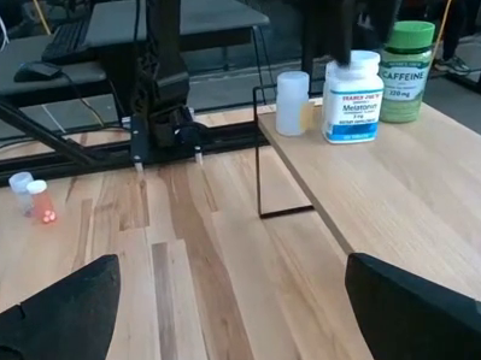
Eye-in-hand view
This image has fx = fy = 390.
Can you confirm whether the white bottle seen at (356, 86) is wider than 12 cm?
no
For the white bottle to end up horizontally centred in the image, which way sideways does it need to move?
left
